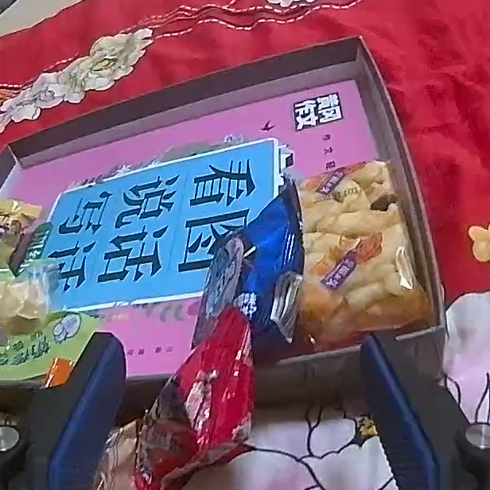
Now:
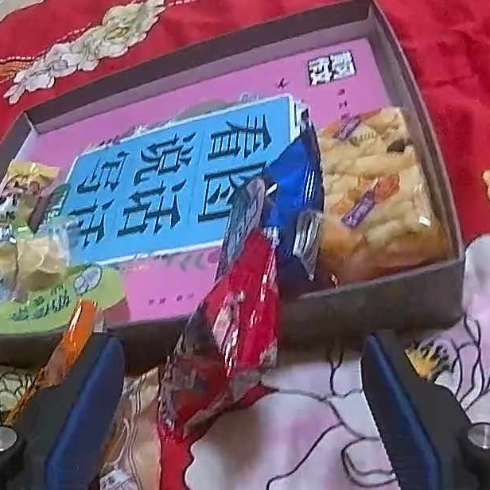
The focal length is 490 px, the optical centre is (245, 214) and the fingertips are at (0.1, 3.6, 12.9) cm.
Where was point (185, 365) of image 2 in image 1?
[160, 428]
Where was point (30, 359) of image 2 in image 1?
[9, 404]
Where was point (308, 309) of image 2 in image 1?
[286, 373]
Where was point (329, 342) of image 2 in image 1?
[308, 402]
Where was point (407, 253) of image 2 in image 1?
[388, 316]
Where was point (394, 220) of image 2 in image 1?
[376, 283]
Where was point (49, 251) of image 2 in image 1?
[29, 297]
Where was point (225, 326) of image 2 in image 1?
[197, 401]
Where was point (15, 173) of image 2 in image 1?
out of view
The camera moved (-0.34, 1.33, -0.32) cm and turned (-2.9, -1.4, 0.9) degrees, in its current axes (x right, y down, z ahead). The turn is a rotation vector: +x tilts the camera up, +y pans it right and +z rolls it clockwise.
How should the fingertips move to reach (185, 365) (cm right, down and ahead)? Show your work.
Same point in image 1: (160, 428)
Lens distortion: too large to triangulate
Estimated depth ≈ 15.4 cm
Right of the camera ≈ -2.0 cm
Down from the camera ≈ 4.9 cm
From the fingertips = (right, down, depth) - fingertips = (-2.0, 4.9, 15.4) - (0.1, 3.6, 12.9) = (-2.1, 1.3, 2.5) cm
If I closed now, would that point be between the fingertips? no
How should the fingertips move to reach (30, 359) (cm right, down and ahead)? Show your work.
Same point in image 1: (9, 404)
Lens distortion: too large to triangulate
Estimated depth ≈ 21.9 cm
Right of the camera ≈ -10.7 cm
Down from the camera ≈ 7.2 cm
From the fingertips = (right, down, depth) - fingertips = (-10.7, 7.2, 21.9) - (0.1, 3.6, 12.9) = (-10.8, 3.6, 9.0) cm
If I closed now, would that point be between the fingertips? no
